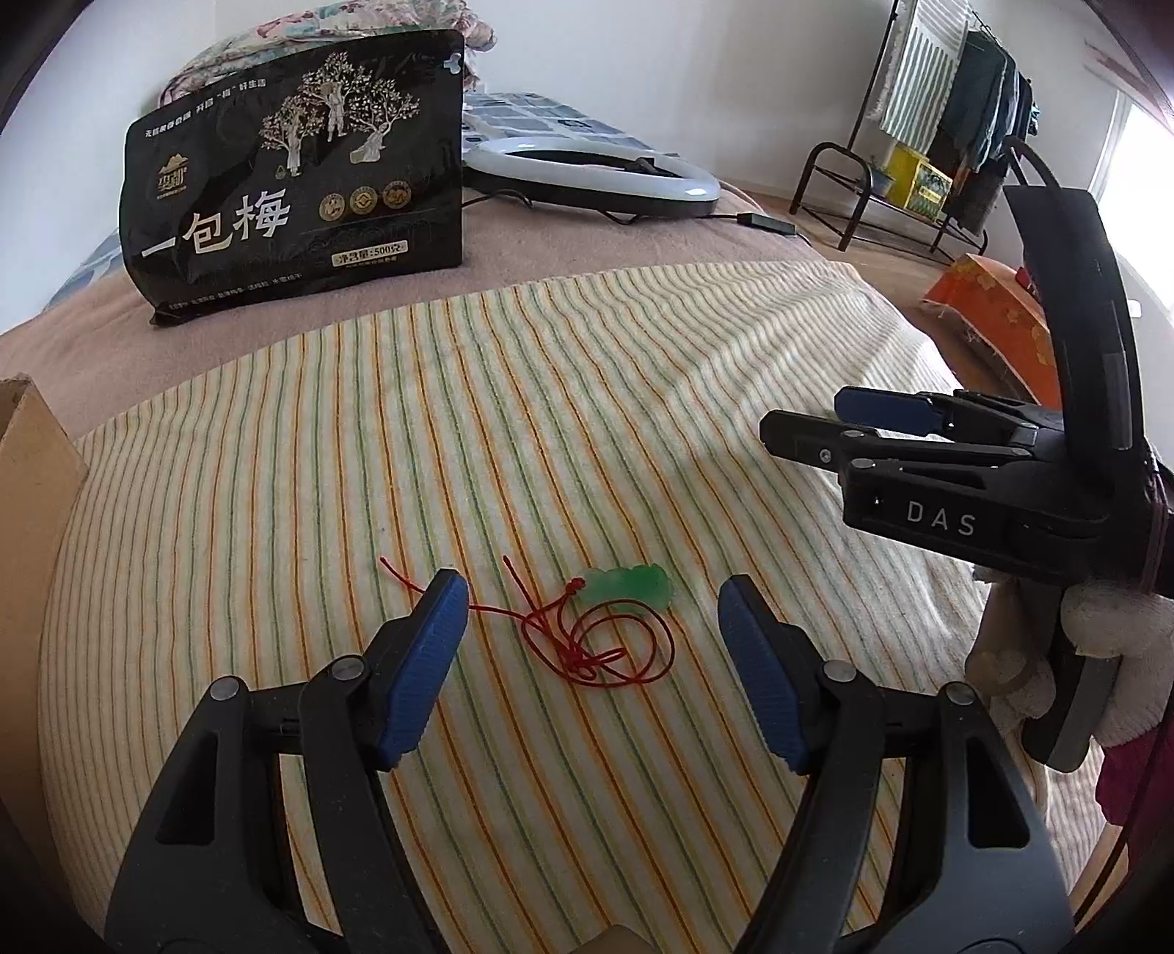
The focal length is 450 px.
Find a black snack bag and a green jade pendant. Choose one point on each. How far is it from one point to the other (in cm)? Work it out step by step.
Black snack bag: pixel (293, 190), depth ≈ 18.4 cm
Green jade pendant: pixel (630, 584), depth ≈ 13.9 cm
Offset in the image plane ≈ 26.7 cm
Depth offset = 18.4 − 13.9 = 4.5 cm
Distance = √(offset in the image plane² + depth offset²) = √(26.7² + 4.5²) = 27.1 cm
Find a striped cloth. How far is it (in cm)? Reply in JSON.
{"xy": [442, 410], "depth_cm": 17.3}
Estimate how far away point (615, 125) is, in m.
1.30
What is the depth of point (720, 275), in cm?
28.4
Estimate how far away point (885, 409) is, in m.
0.18
